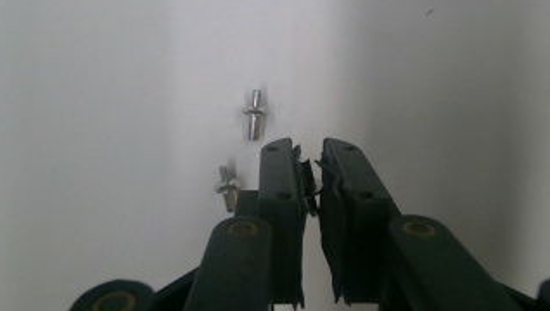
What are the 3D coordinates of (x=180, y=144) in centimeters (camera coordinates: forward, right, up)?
(13.2, -3.3, 0.4)

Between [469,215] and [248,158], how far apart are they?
8.3 cm

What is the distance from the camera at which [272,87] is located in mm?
129

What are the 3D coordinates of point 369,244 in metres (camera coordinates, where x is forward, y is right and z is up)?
(0.079, 0.020, -0.019)

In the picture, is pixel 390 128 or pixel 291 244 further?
pixel 390 128

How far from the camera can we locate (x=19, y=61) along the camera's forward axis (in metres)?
0.13

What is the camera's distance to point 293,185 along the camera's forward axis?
86mm

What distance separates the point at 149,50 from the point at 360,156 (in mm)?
80

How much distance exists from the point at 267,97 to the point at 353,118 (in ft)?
0.10

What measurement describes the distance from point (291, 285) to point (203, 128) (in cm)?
6.9

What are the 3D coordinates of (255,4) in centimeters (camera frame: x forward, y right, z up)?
(12.5, -0.7, 5.1)

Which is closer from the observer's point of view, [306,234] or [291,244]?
[291,244]

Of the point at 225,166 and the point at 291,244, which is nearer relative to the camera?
the point at 291,244

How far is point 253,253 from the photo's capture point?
68mm

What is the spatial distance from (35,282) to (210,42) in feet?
0.36

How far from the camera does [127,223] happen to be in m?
0.14

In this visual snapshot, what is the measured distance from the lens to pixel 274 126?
131 millimetres

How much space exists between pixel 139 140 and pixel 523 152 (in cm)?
13.6

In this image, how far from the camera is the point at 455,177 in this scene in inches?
5.30

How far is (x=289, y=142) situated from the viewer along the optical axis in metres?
0.13

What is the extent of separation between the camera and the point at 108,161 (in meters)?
0.13
